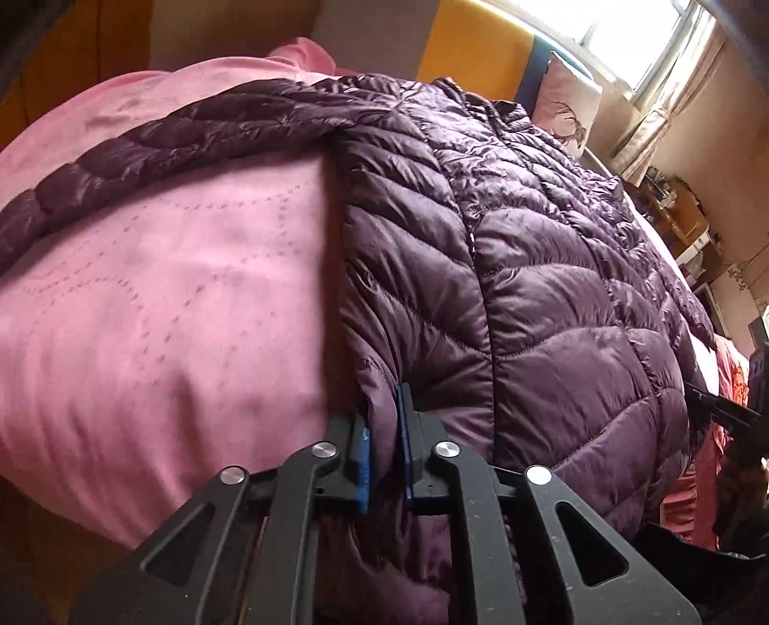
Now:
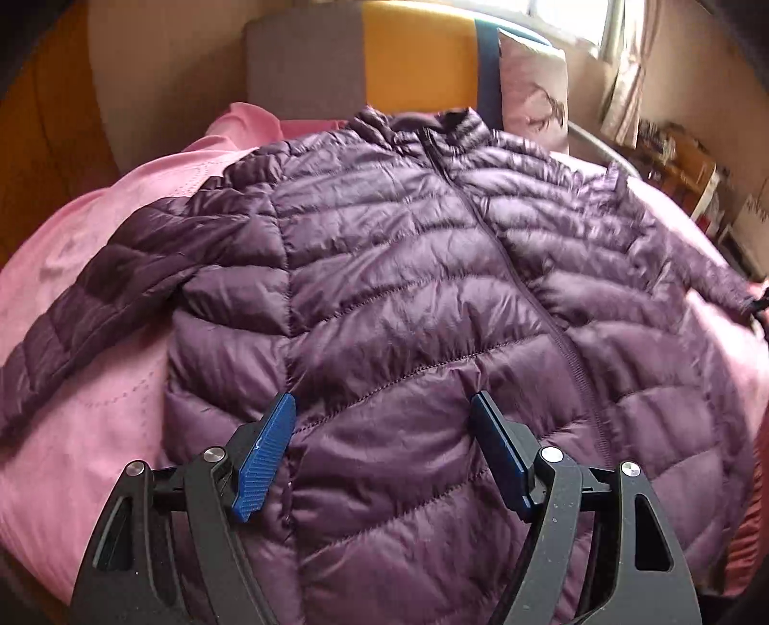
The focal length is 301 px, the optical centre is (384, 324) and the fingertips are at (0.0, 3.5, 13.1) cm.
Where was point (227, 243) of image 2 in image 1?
[377, 117]
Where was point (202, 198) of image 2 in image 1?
[338, 86]
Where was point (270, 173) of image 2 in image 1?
[392, 91]
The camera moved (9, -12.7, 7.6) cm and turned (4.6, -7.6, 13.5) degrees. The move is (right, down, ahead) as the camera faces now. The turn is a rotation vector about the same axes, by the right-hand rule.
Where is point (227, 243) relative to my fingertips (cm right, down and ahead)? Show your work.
Match in image 1: (377, 117)
Lens distortion: noticeable, but triangulation still works here
Corrected for the turn = (377, 117) rotated by (-4.6, 7.6, -13.5) degrees = (373, 154)
Shift in x = 373 - 227 = 146 px
Pixels from centre = 373 - 384 = -11 px
Depth = (focal length * move right - pixels from centre * move ahead) / shift = (301 * 9 - (-11) * 7.6) / 146 = (2709 - (-83.6)) / 146 = 2792.6 / 146 = 19.1 cm
Right of the camera ~ -11.5 cm
Down from the camera ~ -5.9 cm
From the fingertips = (right, down, depth) - fingertips = (-11.5, -5.9, 19.1) - (0.0, 3.5, 13.1) = (-11.5, -9.4, 6.0) cm
If I closed now, would that point be between the fingertips? no
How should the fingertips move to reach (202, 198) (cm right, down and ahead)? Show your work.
Match in image 1: (338, 86)
Lens distortion: too large to triangulate
Depth ~ 22.6 cm
Right of the camera ~ -17.2 cm
Down from the camera ~ -11.8 cm
From the fingertips = (right, down, depth) - fingertips = (-17.2, -11.8, 22.6) - (0.0, 3.5, 13.1) = (-17.2, -15.3, 9.5) cm
If I closed now, would that point be between the fingertips? no
